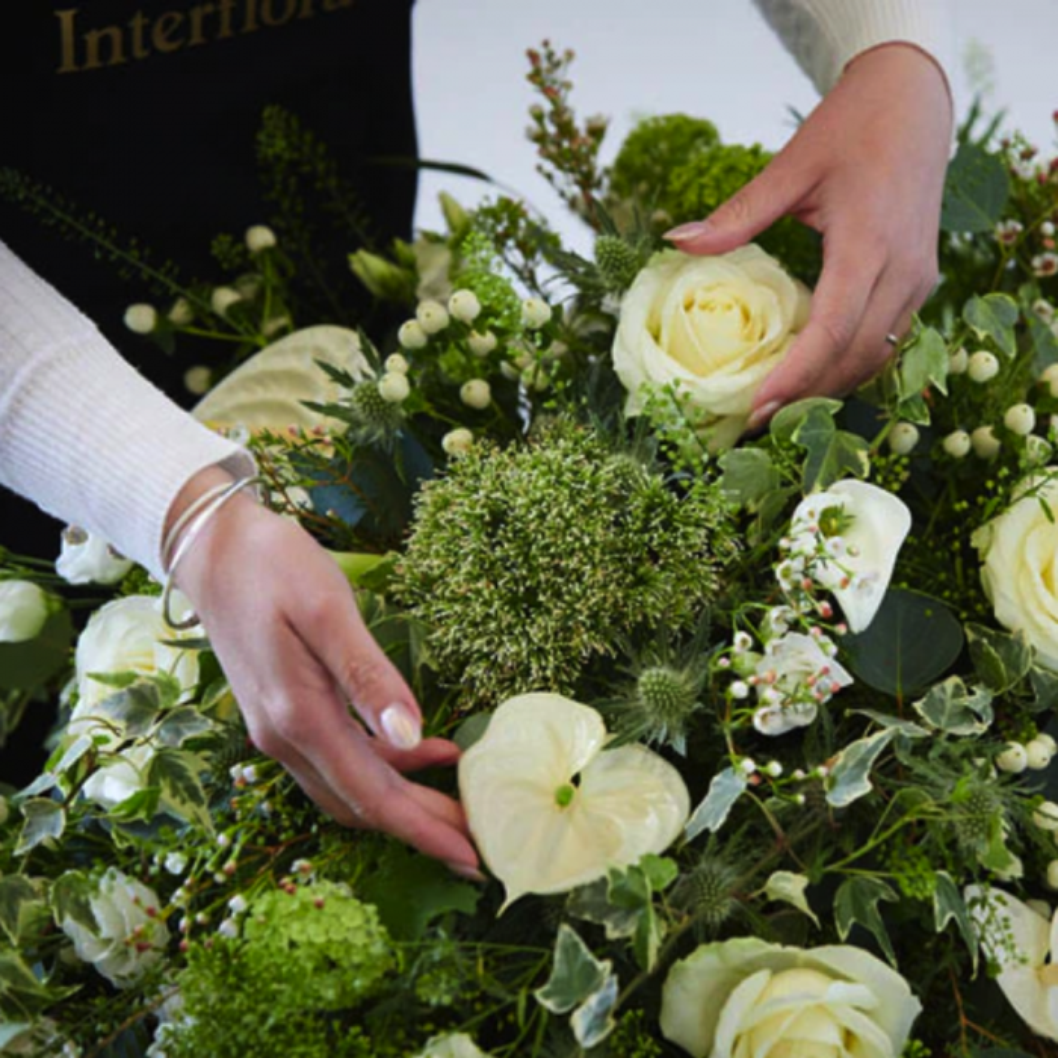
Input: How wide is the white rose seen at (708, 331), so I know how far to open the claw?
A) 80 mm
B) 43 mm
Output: A
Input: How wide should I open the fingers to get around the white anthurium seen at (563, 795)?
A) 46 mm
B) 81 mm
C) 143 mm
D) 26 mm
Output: B
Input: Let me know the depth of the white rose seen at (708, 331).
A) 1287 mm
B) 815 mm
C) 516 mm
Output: B
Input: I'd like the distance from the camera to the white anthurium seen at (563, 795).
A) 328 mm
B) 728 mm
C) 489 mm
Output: B
